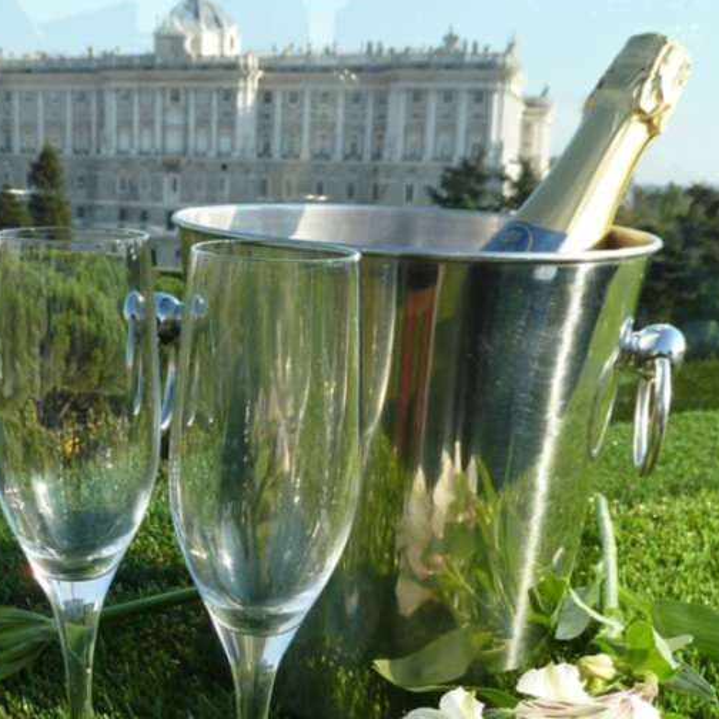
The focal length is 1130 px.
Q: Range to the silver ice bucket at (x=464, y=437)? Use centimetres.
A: 43.2 cm
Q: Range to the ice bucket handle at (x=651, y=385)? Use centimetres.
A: 46.7 cm
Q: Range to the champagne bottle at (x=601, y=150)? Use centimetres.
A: 55.2 cm
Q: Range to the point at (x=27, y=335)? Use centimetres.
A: 37.8 cm
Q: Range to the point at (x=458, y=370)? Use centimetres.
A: 42.6 cm
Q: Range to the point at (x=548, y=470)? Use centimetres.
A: 45.0 cm
